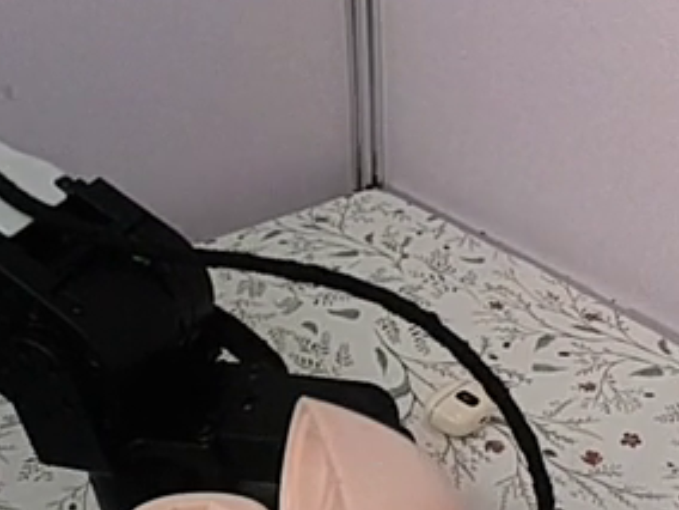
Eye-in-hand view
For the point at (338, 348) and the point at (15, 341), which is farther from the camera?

the point at (338, 348)

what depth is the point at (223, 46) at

35.4 inches

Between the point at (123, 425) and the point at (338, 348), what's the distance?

18.0 inches

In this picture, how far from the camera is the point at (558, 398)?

25.1 inches

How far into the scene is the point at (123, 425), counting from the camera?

10.2 inches

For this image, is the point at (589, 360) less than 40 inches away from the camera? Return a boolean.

true

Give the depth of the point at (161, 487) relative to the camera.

10.8 inches

